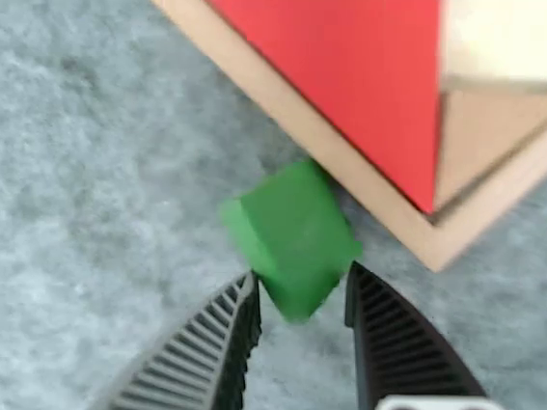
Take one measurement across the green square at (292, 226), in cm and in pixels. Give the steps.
Physical size: about 3.6 cm
Edge pixels: (264, 179), (331, 291)
Size in pixels = sqrt((331 - 264)^2 + (291 - 179)^2) = 131 px
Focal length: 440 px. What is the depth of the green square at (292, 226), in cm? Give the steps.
Distance = focal length * physical size / size in pixels = 440 * 3.6 / 131 = 12.1 cm
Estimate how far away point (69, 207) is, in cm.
13.1
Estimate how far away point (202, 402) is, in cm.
8.0
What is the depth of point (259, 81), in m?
0.113
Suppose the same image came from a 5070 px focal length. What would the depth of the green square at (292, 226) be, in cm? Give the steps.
Distance = focal length * physical size / size in pixels = 5070 * 3.6 / 131 = 139.3 cm
